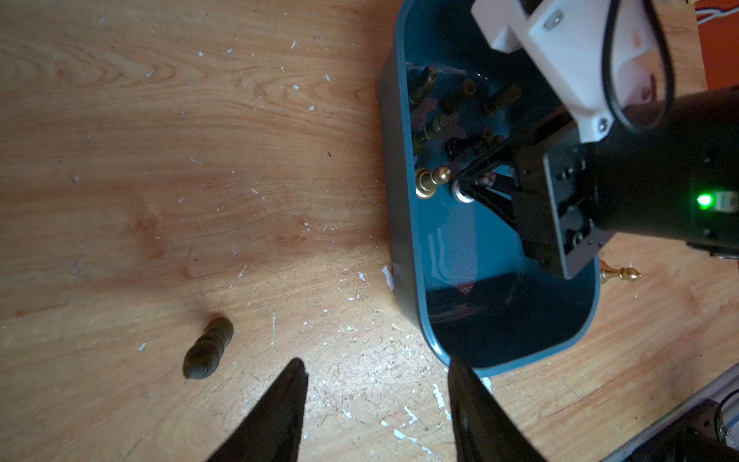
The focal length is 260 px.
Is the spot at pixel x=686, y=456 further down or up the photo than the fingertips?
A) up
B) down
B
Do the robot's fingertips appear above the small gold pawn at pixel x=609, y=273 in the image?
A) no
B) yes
A
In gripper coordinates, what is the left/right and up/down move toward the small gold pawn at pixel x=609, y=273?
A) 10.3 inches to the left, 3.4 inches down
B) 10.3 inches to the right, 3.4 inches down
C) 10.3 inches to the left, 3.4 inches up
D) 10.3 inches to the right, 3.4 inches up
B
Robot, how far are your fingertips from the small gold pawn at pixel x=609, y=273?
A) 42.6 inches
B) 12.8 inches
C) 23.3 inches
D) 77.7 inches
B
